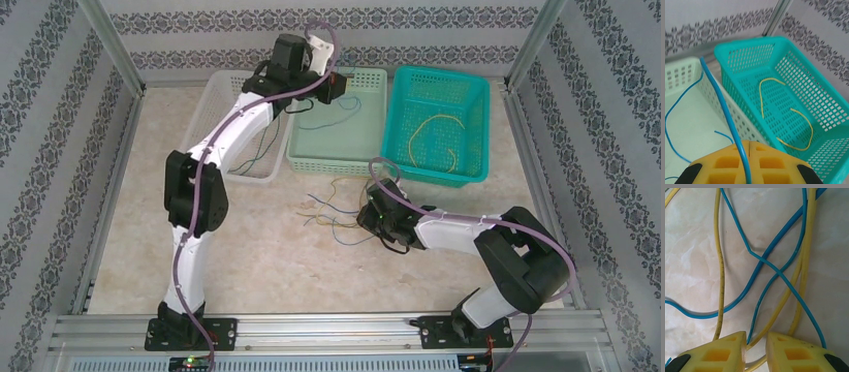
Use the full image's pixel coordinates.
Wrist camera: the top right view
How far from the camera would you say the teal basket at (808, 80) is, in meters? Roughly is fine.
about 0.45 m
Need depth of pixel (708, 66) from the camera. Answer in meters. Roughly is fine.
about 0.42 m
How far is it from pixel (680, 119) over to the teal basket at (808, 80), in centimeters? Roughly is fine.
about 35 cm
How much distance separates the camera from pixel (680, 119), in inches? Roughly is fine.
about 12 in
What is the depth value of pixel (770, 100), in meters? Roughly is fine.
about 0.44 m
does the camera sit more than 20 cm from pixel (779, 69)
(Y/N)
Y
